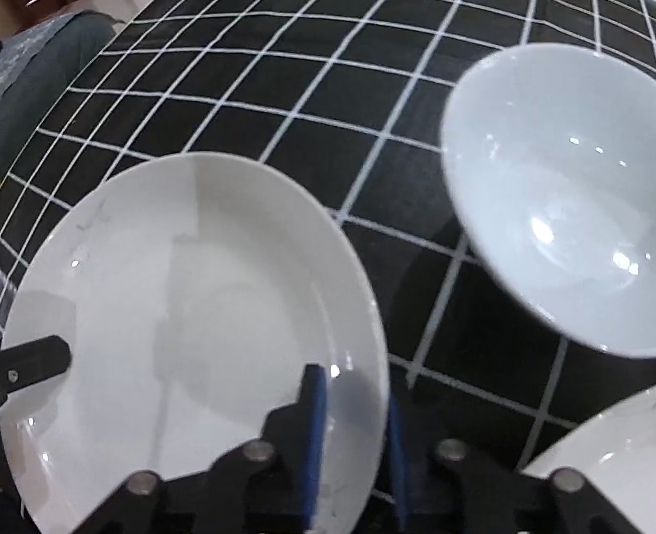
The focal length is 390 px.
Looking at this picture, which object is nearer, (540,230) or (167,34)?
(540,230)

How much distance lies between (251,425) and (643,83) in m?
0.199

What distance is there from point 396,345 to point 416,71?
0.145 m

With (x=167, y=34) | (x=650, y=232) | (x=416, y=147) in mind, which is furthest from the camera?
(x=167, y=34)

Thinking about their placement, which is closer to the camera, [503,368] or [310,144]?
[503,368]

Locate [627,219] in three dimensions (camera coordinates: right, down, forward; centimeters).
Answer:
(11.8, -2.0, 11.8)

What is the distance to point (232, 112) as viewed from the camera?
200 mm

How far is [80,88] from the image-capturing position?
26.5 centimetres

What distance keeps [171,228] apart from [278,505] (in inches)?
5.10

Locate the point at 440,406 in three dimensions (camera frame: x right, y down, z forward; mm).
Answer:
(39, 49, 124)

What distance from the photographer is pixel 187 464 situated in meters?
0.127

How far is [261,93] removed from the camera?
0.661ft

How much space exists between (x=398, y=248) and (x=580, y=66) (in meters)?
0.105

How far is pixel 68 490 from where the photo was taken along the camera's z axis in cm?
12.0

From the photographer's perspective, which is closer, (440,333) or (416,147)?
(440,333)

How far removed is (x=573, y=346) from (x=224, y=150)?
18.4cm

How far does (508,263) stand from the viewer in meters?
0.092

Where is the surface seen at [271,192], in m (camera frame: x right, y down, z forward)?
(-0.021, -0.027, 0.139)

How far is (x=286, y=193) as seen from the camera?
0.136 metres

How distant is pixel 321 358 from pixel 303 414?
35 mm

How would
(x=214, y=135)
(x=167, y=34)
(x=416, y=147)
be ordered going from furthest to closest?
1. (x=167, y=34)
2. (x=214, y=135)
3. (x=416, y=147)

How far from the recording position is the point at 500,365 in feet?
0.410

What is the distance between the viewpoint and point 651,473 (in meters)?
0.086
